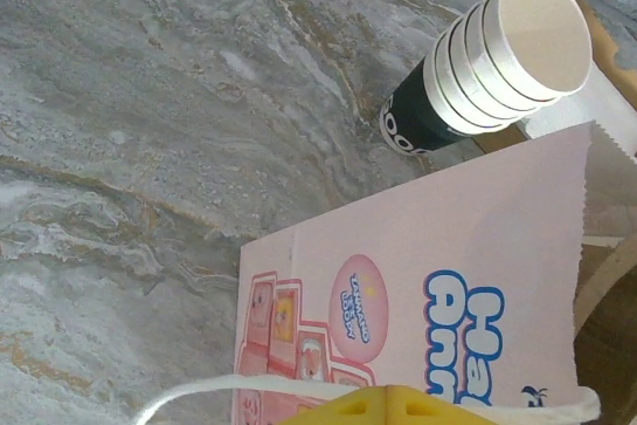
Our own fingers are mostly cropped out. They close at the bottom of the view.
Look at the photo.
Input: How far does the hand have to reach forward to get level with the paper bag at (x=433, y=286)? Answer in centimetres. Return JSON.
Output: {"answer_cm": 4.8}
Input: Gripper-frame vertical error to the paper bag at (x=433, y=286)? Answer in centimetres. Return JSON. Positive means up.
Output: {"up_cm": 0.1}
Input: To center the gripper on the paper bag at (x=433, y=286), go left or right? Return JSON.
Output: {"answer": "right"}
